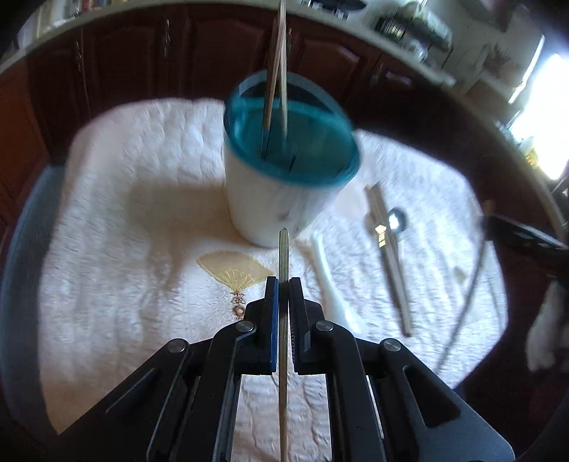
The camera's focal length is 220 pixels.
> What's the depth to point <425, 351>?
Around 210 millimetres.
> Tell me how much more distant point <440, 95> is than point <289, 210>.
Estimated 532 millimetres.
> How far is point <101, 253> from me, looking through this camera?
Its depth is about 168 millimetres.
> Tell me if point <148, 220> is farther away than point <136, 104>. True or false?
False
